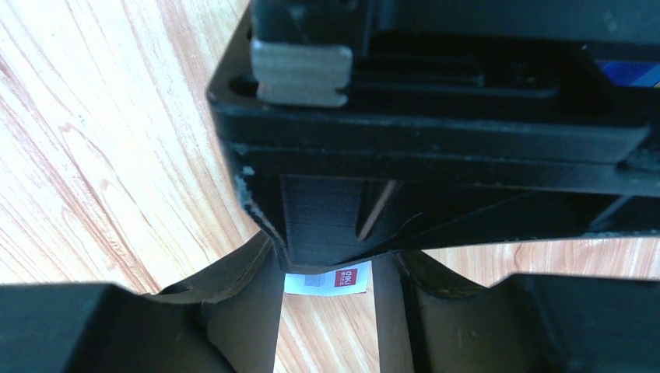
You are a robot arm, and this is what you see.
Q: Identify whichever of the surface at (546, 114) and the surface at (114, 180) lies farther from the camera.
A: It would be the surface at (114, 180).
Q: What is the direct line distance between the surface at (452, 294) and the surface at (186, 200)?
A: 114 millimeters
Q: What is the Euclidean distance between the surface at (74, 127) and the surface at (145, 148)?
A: It's about 25 millimeters.
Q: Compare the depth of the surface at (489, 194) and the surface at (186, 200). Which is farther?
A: The surface at (186, 200).
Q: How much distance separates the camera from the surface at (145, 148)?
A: Estimated at 128 millimeters.
